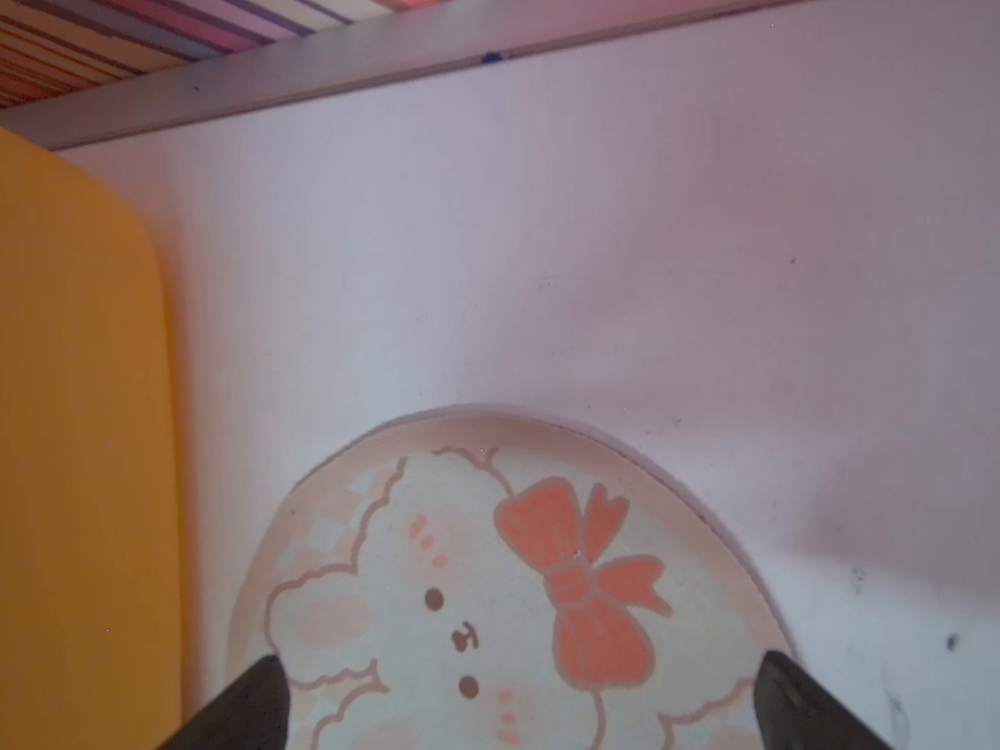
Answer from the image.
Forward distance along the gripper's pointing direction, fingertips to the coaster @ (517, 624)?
I'd say 3.4 cm.
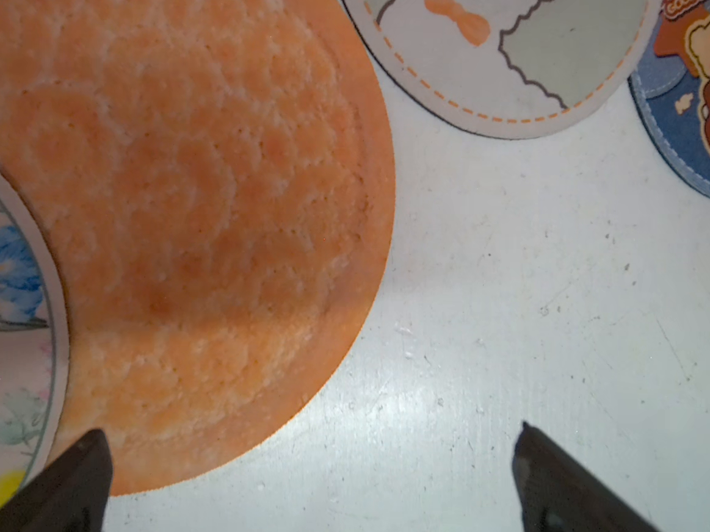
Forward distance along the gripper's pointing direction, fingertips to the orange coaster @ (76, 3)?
I'd say 10.3 cm.
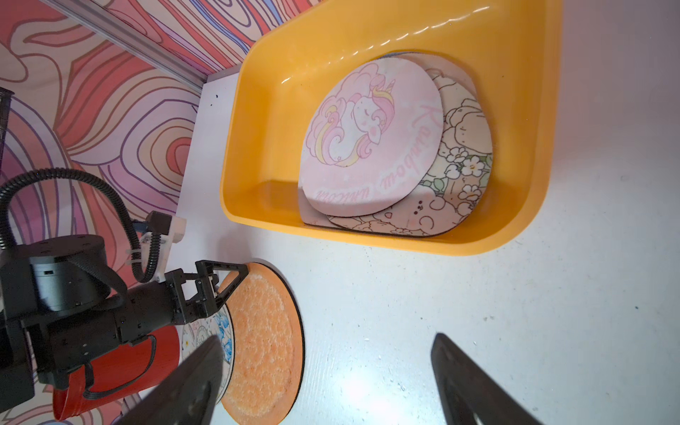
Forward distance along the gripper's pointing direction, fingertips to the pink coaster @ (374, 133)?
I'd say 20.9 cm.
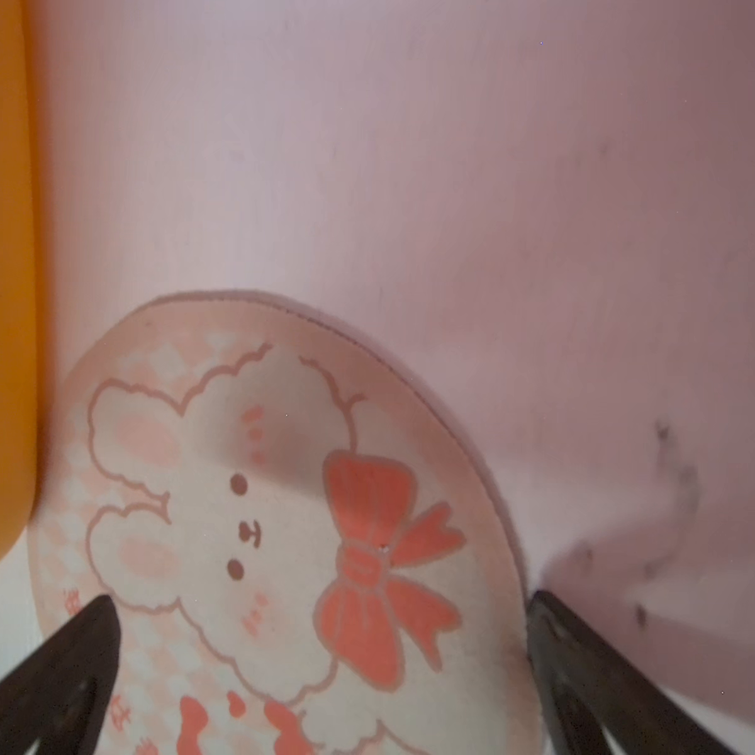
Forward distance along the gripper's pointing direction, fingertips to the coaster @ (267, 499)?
I'd say 3.1 cm.
